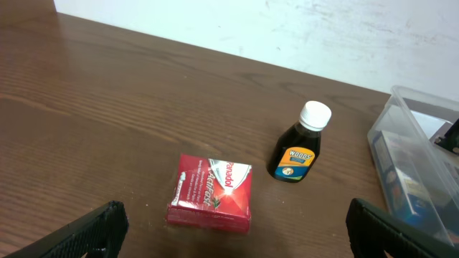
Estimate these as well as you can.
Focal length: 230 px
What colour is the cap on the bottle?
White
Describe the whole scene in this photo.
A brown wooden table stands against a pale wall, with a small box and a dark bottle resting on it. A clear plastic container is partly in view at the right edge. Two dark gripper fingers reach in from the bottom corners.
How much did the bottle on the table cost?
The photo doesn't show a price, so I can't tell what it cost.
Identify whether the white cap at (315,115) is left or right of the gripper in the image.
right
